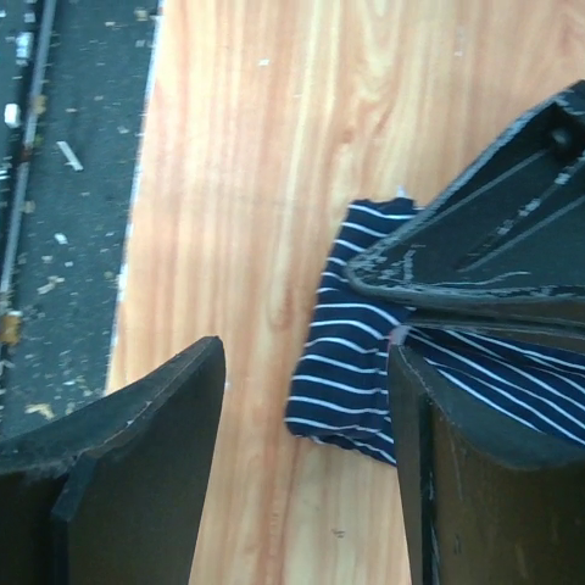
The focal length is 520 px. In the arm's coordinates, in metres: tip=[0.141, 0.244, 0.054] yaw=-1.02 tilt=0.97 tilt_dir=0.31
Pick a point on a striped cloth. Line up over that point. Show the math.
Striped cloth: at (575, 396)
Spot straight below the gripper: (270, 345)
Offset right in the image ≈ 0.117 m
Offset up in the image ≈ -0.022 m
Image right, in the arm's axes = (cos(yaw), sin(yaw)) = (cos(-1.02), sin(-1.02)) = (0.523, -0.852)
Image up, in the arm's axes = (-sin(yaw), cos(yaw)) = (0.852, 0.523)
Move = offset right × image right + offset up × image up = 0.117 × (0.523, -0.852) + (-0.022) × (0.852, 0.523) = (0.042, -0.111) m
Goal = tip + move = (0.141, 0.244) + (0.042, -0.111) = (0.183, 0.133) m
Length of the move = √(0.042² + (-0.111)²) = 0.119 m
Lined up to begin with (within 0.02 m)? 0.119 ≥ 0.02, so no
